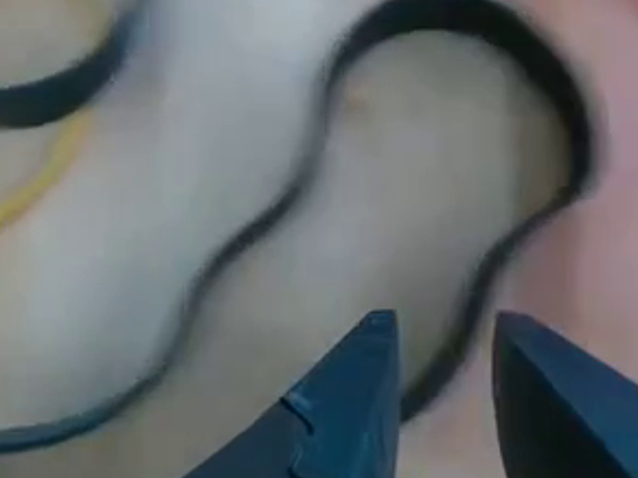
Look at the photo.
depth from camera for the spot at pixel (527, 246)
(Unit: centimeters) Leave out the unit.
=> 13.0
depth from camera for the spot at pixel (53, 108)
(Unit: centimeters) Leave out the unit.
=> 13.3
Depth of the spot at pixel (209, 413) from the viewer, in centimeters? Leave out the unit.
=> 12.7
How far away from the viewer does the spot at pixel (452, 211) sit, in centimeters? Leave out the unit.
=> 13.2
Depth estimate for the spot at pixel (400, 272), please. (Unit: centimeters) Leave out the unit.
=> 13.0
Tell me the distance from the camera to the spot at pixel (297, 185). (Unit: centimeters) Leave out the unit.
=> 13.2
